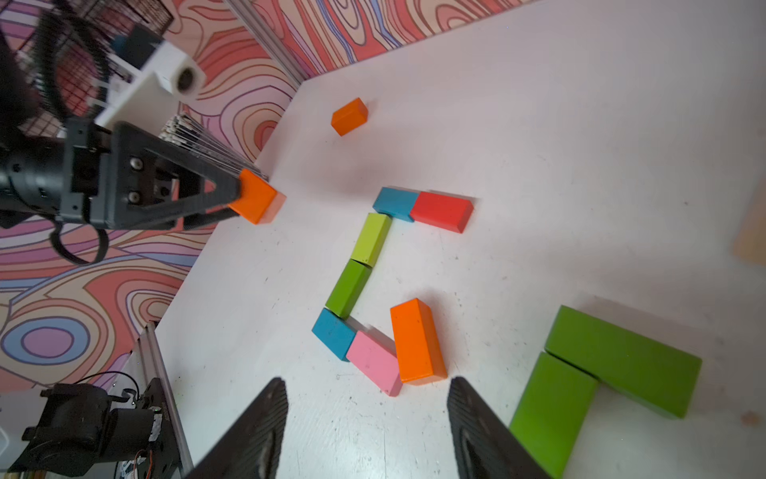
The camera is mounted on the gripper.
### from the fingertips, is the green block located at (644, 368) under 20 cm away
Yes.

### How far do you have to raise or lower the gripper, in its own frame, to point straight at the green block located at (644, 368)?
3.3 cm down.

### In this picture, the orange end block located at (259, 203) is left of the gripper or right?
Left.

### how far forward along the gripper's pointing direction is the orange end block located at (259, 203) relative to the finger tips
14.2 cm.

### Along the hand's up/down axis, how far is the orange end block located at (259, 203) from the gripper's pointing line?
1.5 cm up.

